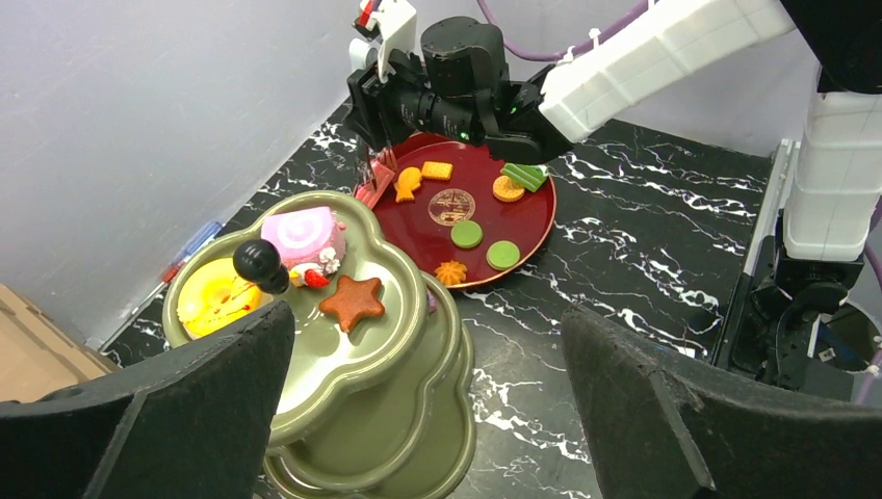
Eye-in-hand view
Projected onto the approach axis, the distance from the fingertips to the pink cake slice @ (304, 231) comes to 5.8 inches.
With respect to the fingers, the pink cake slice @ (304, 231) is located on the left.
